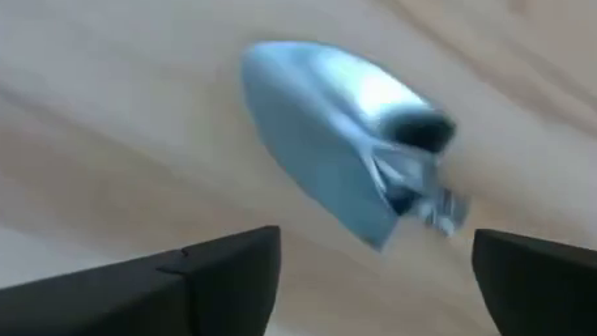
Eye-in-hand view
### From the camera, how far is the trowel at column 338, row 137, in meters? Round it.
0.13 meters.

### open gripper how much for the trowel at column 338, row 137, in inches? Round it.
2 inches.

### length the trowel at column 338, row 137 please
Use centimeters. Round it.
9 centimeters.

